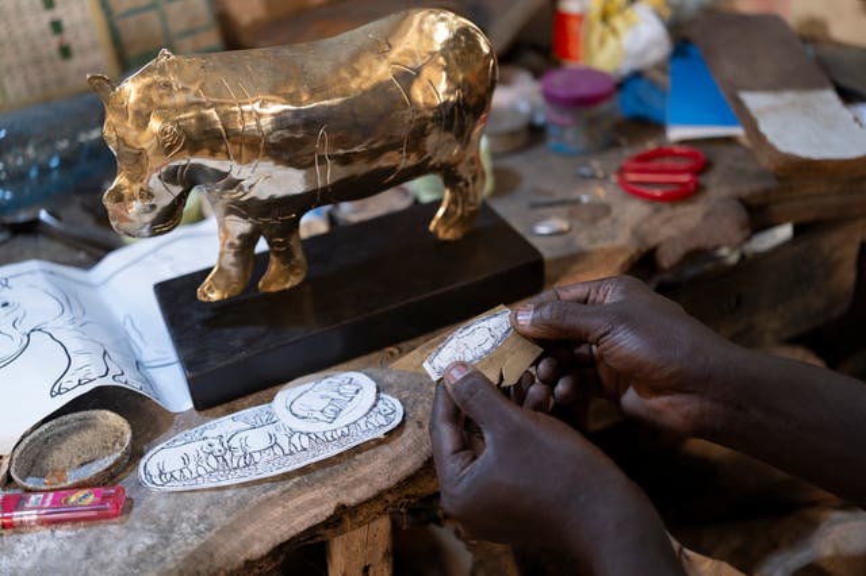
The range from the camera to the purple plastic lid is 1132 mm.
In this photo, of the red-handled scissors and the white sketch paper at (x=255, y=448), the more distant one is the red-handled scissors.
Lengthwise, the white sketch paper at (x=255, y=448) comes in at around 178 mm.
